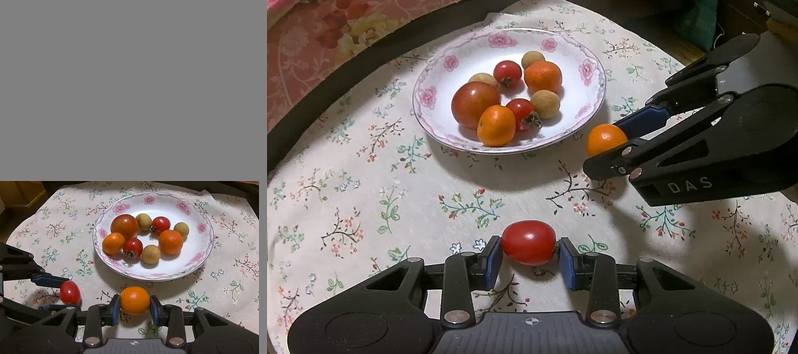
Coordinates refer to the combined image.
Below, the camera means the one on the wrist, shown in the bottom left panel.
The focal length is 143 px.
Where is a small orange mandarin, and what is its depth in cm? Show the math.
Location: (134, 300)
Opposite edges: (134, 286), (134, 315)
Size in the image = 315 - 286 = 29 px
Actual size: about 2.8 cm
Distance from the camera = focal length * actual size / size in the image = 143 * 2.8 / 29 = 13.8 cm
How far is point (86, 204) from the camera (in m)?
0.30
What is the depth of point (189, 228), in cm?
22.2
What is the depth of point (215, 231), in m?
0.22
